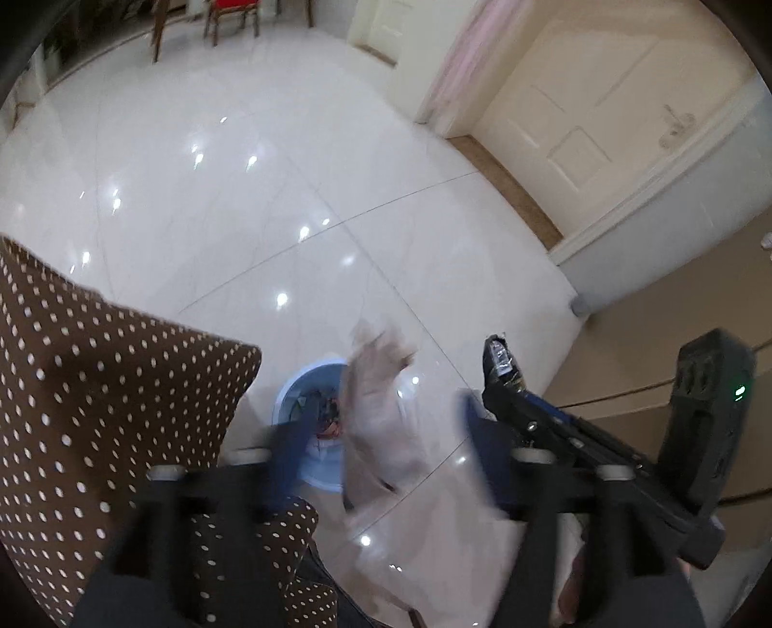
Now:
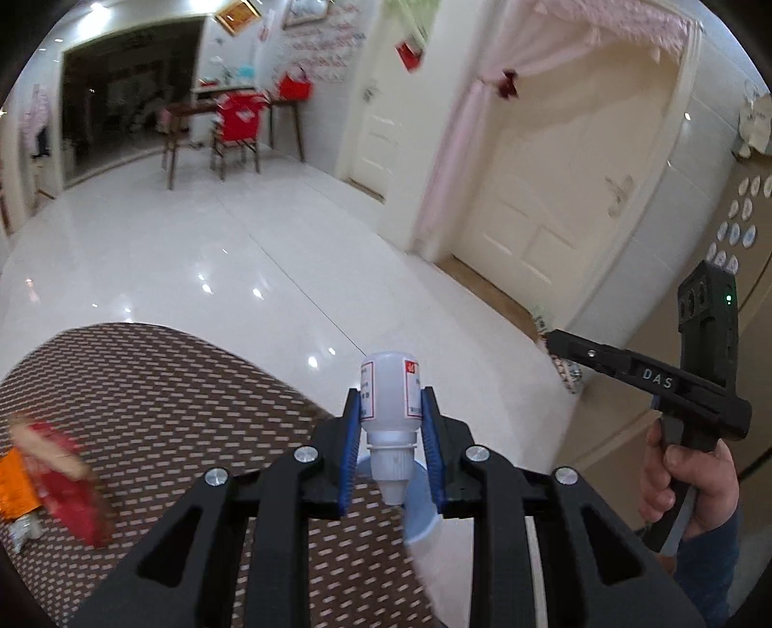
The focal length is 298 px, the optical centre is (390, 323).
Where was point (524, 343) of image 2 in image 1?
[534, 248]
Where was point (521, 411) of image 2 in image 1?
[519, 326]
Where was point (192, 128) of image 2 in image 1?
[189, 3]
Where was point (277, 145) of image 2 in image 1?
[283, 8]
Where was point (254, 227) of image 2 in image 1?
[240, 88]
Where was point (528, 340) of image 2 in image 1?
[539, 245]
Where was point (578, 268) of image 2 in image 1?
[611, 186]
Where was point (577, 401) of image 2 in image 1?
[580, 331]
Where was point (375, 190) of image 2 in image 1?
[391, 57]
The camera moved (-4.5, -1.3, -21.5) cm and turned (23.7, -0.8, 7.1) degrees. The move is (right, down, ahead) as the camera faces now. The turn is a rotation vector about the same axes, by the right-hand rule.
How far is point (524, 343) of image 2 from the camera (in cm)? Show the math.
In image 1: (534, 248)
Lens distortion: too large to triangulate
Depth ≈ 158.9 cm
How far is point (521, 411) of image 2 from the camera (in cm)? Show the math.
In image 1: (519, 326)
Lens distortion: too large to triangulate
Depth ≈ 122.8 cm
